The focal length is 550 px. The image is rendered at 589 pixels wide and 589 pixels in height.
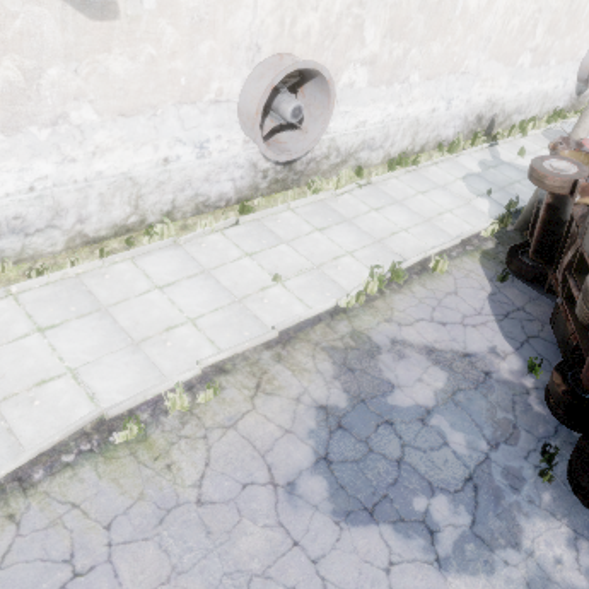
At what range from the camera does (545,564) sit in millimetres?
7221

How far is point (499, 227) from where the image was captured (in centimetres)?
1392

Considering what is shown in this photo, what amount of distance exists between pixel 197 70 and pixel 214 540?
774 cm

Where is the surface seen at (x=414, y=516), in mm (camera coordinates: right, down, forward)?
(1673, 3013, 7523)

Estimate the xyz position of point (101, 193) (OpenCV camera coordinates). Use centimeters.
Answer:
(-343, -187, 1038)

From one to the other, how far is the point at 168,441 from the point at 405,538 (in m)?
3.46

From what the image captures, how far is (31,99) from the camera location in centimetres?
860

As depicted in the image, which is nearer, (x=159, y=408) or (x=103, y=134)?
(x=159, y=408)

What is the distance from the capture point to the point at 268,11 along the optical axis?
33.6 ft

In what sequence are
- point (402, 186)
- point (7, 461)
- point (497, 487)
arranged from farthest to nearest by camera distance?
point (402, 186), point (497, 487), point (7, 461)

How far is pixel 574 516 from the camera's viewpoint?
7815 millimetres

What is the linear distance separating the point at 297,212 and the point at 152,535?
7.94m

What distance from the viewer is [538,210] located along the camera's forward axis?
12987 mm

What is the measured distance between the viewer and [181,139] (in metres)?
10.8

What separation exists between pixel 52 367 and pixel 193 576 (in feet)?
12.3

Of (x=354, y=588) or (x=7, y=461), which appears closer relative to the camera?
(x=354, y=588)

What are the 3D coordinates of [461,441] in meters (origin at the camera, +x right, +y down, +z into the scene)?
(2.70, 2.32, 8.58)

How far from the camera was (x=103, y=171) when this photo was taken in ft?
33.2

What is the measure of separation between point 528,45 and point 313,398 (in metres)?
15.6

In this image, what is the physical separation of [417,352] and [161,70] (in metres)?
6.75

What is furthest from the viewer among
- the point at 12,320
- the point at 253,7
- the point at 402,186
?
the point at 402,186

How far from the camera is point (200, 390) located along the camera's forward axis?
28.4ft

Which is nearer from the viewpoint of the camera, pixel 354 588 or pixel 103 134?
pixel 354 588
